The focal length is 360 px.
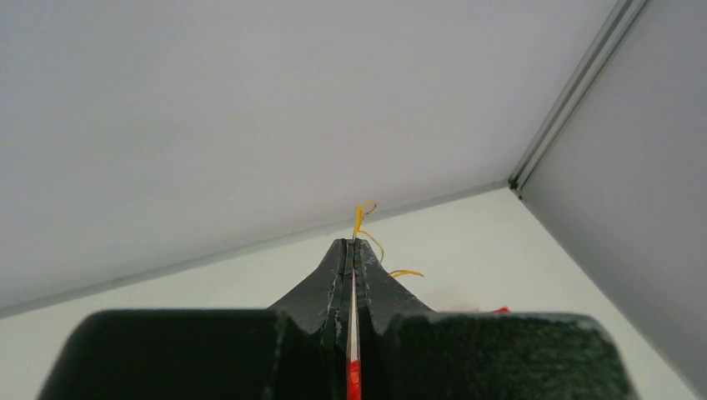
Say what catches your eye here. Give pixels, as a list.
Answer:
- wire [360, 218]

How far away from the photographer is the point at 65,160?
1.248 ft

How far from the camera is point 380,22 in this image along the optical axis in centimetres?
40.4

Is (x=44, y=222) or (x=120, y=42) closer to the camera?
(x=120, y=42)

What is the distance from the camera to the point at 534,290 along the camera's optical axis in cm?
60.1

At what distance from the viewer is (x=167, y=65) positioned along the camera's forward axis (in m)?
0.35

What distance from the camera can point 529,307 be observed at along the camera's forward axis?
578 millimetres

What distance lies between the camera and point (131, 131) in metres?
0.39

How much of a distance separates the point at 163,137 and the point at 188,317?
43.3 centimetres

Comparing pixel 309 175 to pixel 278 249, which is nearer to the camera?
pixel 309 175

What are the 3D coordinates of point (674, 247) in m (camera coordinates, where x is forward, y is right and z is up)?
(0.544, 0.481, -0.066)

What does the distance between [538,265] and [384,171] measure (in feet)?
1.05

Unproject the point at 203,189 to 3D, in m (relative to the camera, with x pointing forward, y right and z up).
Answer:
(0.481, -0.206, 0.020)

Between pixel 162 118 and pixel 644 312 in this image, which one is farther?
pixel 644 312

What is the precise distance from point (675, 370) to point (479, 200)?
39.6 centimetres

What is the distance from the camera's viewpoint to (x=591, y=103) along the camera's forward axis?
0.62 m

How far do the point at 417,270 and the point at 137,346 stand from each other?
23.23 inches

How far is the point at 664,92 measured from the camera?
52.0 cm
